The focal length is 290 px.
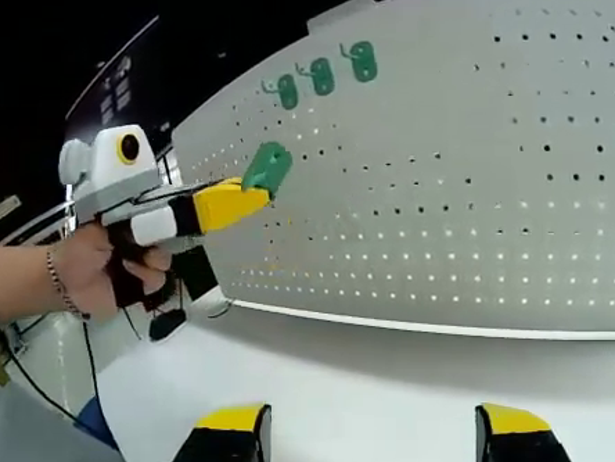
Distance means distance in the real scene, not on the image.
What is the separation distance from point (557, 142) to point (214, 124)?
17.66 inches

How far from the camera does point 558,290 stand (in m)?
0.20

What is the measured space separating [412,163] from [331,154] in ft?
0.31

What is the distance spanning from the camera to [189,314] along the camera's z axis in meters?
0.62

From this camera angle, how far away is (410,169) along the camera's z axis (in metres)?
0.27

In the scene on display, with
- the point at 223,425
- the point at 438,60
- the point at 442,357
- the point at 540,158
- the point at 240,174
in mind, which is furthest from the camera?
the point at 240,174

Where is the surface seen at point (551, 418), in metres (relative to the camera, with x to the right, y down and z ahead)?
(0.194, 0.151, 0.138)

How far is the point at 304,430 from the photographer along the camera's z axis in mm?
235

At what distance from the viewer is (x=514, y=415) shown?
0.220 feet

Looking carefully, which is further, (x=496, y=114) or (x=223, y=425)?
(x=496, y=114)

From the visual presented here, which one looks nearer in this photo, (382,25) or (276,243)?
(382,25)

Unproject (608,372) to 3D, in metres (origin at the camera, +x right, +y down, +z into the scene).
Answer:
(0.278, 0.126, 0.138)

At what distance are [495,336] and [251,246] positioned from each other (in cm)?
37.9

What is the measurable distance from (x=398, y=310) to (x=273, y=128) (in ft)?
0.91

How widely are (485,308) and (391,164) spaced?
0.18m

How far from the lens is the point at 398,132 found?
26.5 centimetres

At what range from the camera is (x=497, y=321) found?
0.848 ft

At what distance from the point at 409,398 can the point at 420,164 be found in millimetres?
228

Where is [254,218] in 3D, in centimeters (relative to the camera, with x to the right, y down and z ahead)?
(-8.2, -2.0, 44.4)

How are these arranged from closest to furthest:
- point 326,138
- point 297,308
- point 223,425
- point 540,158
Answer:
1. point 223,425
2. point 540,158
3. point 326,138
4. point 297,308

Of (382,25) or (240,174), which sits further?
(240,174)

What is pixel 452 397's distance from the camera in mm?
213

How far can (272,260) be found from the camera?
17.83 inches
